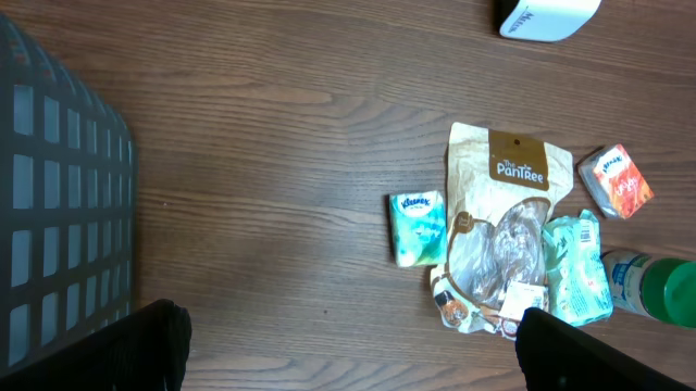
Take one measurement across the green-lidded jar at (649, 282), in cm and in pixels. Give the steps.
True size ≈ 6.1 cm
Opposite edges: (645, 315), (654, 257)
Size in pixels = sqrt((654 - 645)^2 + (315 - 257)^2) = 59 px
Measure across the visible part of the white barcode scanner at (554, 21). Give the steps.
True size ≈ 8.9 cm
Opposite edges: (502, 21), (586, 21)
Size in pixels = 586 - 502 = 84 px
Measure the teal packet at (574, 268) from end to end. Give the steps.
True size ≈ 11.7 cm
Opposite edges: (565, 217), (584, 323)
Size in pixels = sqrt((584 - 565)^2 + (323 - 217)^2) = 108 px
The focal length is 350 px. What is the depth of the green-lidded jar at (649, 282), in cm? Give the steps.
Distance = focal length * true size / size in pixels = 350 * 6.1 / 59 = 36.2 cm
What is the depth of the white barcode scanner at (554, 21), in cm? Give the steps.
Distance = focal length * true size / size in pixels = 350 * 8.9 / 84 = 37.1 cm
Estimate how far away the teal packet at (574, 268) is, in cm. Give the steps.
Distance = focal length * true size / size in pixels = 350 * 11.7 / 108 = 37.9 cm
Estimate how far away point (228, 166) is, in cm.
36.5
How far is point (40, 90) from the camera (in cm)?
17.6
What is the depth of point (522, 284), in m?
0.370
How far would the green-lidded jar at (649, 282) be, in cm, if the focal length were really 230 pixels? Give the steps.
Distance = focal length * true size / size in pixels = 230 * 6.1 / 59 = 23.8 cm
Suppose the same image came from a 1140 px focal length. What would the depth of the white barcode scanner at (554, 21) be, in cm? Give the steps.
Distance = focal length * true size / size in pixels = 1140 * 8.9 / 84 = 120.8 cm
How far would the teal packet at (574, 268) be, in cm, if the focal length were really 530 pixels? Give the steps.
Distance = focal length * true size / size in pixels = 530 * 11.7 / 108 = 57.4 cm
